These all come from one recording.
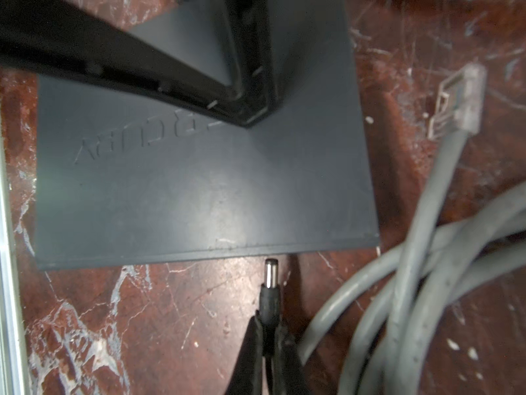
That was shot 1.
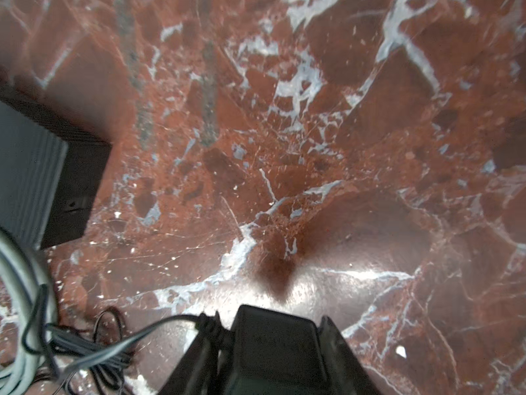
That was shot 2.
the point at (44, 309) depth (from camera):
15.8 cm
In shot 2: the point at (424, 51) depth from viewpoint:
11.0 cm
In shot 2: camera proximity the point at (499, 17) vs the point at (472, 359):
the point at (499, 17)
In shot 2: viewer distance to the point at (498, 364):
12.6 cm
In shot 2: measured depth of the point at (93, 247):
15.8 cm
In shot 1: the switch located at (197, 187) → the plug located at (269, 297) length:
4.9 cm
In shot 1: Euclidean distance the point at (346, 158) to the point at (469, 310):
6.8 cm
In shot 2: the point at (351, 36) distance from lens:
11.4 cm
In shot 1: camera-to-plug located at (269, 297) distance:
8.4 cm
